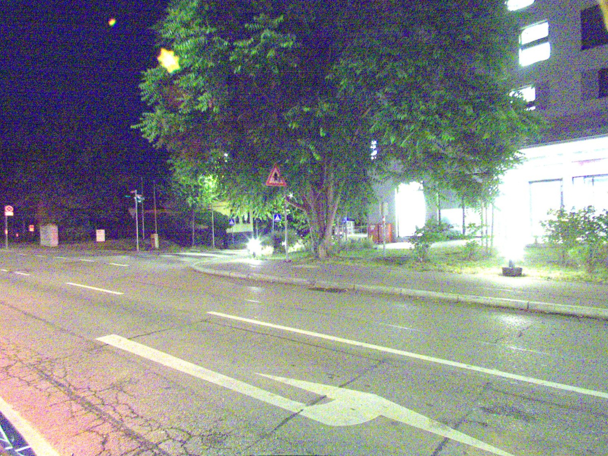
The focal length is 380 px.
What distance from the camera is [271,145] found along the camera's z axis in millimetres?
11613

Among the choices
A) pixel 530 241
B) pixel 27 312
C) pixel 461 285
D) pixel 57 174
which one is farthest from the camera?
pixel 57 174

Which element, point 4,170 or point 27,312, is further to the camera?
point 4,170

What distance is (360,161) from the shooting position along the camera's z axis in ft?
34.8

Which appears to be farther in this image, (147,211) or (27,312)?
(147,211)

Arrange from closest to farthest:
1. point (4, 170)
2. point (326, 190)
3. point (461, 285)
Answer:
1. point (461, 285)
2. point (326, 190)
3. point (4, 170)

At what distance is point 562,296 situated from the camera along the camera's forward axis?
672 centimetres

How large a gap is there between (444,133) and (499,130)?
1879mm

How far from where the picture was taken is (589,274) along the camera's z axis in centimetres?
842

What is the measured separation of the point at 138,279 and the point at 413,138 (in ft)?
27.0

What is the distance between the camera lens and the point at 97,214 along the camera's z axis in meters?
29.9

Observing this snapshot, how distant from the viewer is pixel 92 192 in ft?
103

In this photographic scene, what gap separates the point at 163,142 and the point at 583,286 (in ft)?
35.3

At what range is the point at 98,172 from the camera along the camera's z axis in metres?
32.5

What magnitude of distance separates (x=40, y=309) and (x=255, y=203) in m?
8.84

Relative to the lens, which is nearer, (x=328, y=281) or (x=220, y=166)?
(x=328, y=281)

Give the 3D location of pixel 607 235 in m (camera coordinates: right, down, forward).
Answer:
(8.25, 0.18, 10.60)

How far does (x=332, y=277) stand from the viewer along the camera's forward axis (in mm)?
9376

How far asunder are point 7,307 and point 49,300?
718mm

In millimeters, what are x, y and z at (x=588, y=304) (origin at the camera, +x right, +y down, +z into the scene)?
(4413, 1163, 6021)

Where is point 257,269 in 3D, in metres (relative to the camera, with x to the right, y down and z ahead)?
(-1.39, 1.20, 11.19)

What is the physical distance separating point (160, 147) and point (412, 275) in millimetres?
7804

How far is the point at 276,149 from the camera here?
11785mm
